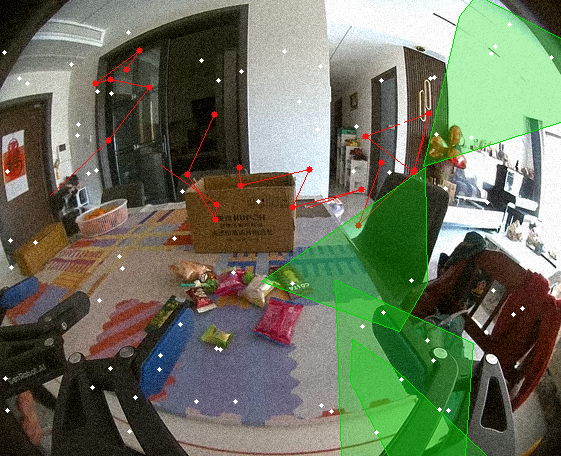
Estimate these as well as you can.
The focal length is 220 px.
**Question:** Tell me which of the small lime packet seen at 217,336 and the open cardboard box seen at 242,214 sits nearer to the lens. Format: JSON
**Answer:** {"value": "small lime packet"}

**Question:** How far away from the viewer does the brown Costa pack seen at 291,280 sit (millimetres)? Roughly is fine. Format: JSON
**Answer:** {"value_mm": 375}

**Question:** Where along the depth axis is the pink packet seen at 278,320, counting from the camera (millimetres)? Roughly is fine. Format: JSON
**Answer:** {"value_mm": 286}

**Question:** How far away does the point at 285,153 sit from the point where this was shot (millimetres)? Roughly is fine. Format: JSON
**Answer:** {"value_mm": 1487}

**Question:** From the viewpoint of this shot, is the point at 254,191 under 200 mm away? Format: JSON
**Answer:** {"value": false}

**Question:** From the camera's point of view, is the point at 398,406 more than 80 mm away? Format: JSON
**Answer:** {"value": true}

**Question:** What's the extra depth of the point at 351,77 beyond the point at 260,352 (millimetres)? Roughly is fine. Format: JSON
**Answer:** {"value_mm": 2900}

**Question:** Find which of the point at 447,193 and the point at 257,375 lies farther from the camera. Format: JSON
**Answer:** {"value": "point at 447,193"}

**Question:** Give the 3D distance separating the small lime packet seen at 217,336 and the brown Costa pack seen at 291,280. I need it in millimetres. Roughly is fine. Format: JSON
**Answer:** {"value_mm": 165}

